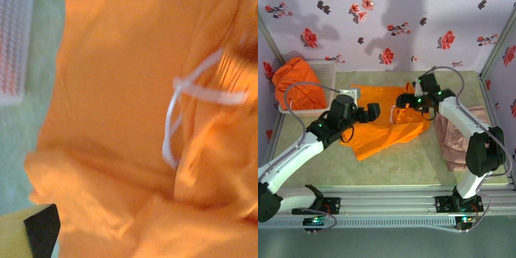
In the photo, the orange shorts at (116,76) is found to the left of the gripper.
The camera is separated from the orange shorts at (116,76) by 31.8 cm.
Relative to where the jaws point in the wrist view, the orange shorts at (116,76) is 0.6 cm up.
